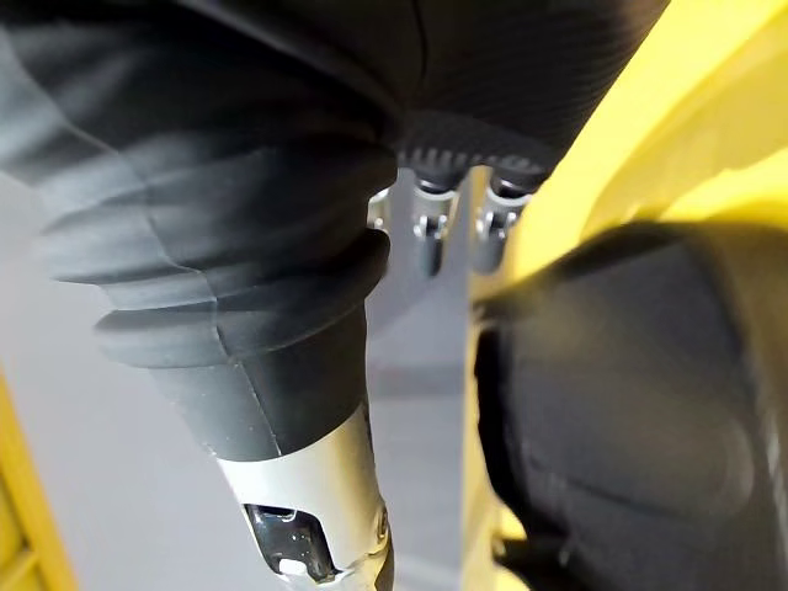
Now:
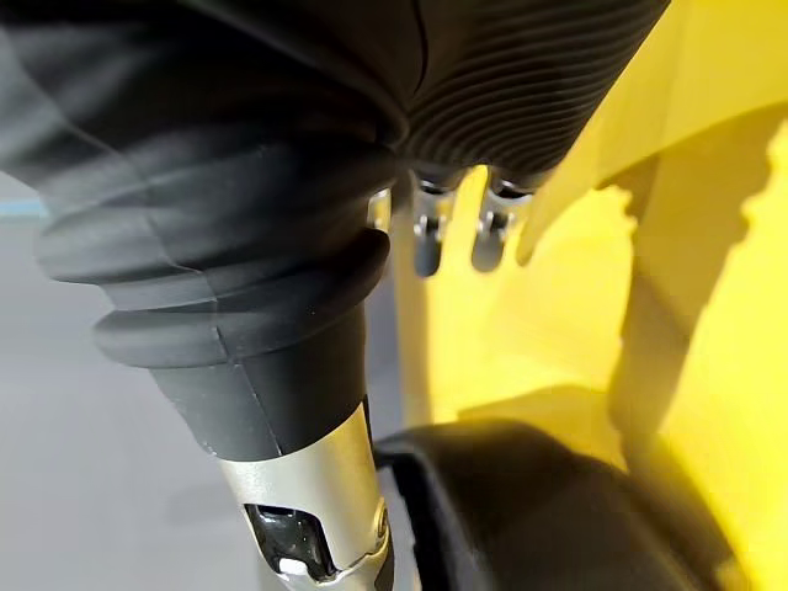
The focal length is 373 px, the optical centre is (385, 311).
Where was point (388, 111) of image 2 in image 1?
on the gripper
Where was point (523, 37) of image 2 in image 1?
on the gripper
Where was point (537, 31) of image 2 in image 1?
on the gripper
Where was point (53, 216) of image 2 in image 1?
on the gripper
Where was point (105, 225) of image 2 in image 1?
on the gripper
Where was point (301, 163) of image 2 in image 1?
on the gripper
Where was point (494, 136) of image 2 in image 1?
on the gripper
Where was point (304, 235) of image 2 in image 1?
on the gripper
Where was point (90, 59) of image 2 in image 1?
on the gripper
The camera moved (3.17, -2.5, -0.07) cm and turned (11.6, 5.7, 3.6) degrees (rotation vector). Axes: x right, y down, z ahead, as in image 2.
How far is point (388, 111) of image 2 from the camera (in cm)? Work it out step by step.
Match in image 1: it moves with the camera, so can't triangulate
Depth ~ 6.7 cm
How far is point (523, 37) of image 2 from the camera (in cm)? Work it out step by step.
Match in image 1: it moves with the camera, so can't triangulate
Depth ~ 6.6 cm
